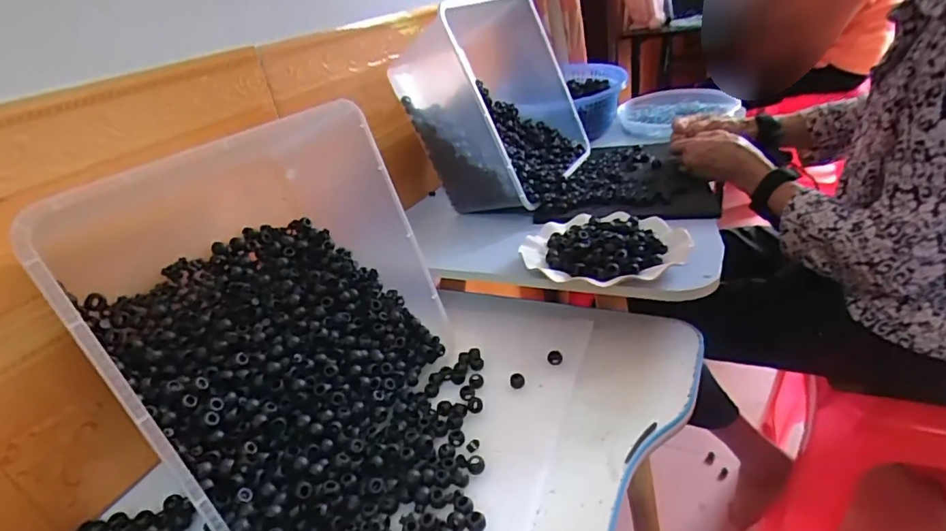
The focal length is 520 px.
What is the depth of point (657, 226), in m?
0.595
